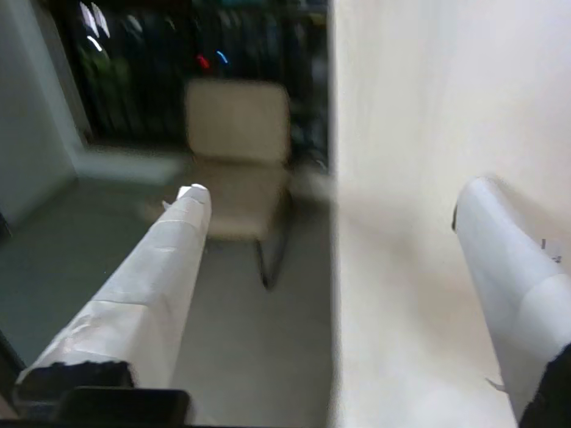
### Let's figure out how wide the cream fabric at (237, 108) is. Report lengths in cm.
Around 55cm

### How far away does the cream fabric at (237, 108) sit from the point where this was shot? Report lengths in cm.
Around 200cm

